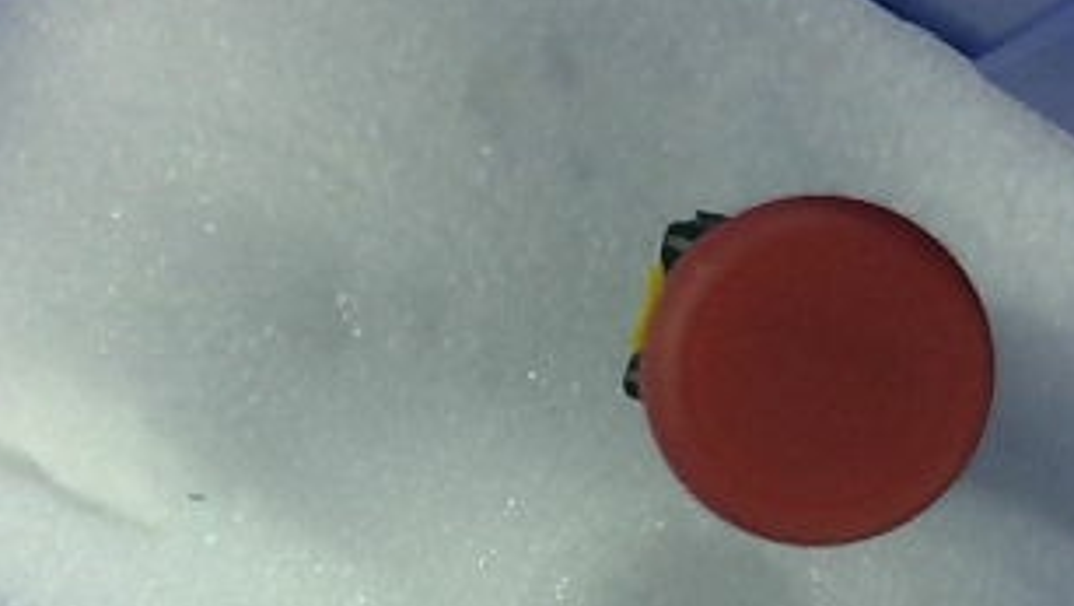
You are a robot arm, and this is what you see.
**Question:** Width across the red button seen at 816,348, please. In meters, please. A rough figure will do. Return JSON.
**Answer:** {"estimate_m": 0.04}

